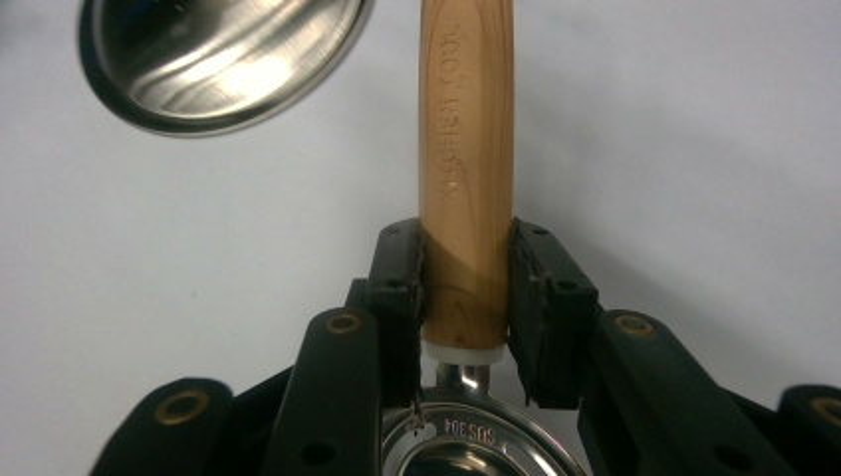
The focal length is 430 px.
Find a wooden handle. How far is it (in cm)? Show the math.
Location: (465, 24)
Edges: (421, 175), (510, 175)
Apparent size = 510 - 421 = 89 px
Real size ≈ 2.0 cm
Distance from the camera = focal length * real size / apparent size = 430 * 2.0 / 89 = 9.7 cm
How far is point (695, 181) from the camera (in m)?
0.147
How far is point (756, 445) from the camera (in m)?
0.048
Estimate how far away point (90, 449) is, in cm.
15.9
